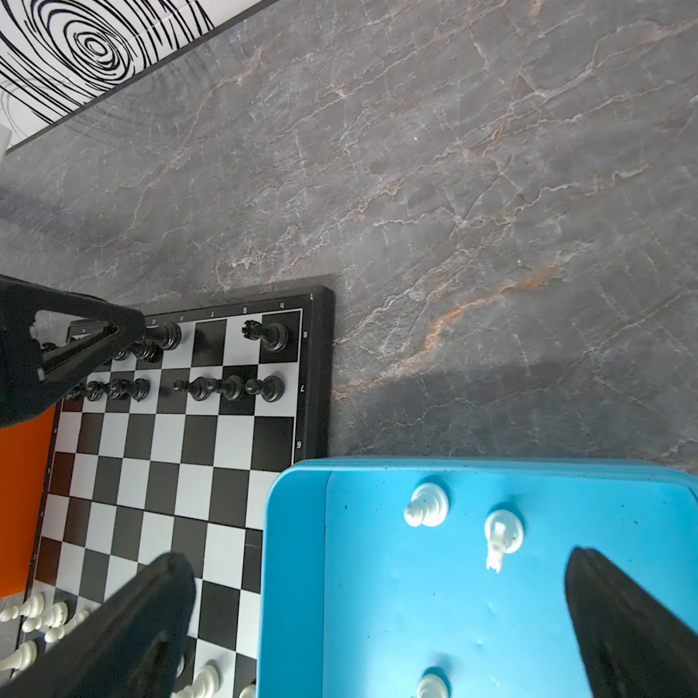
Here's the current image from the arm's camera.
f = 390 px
**Question:** To grab the white pawn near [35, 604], should the gripper head left or right in the camera's view?
**Answer:** left

**Question:** To keep clear of the white pawn, which way should the gripper head, right or left, from the camera's view?
**Answer:** right

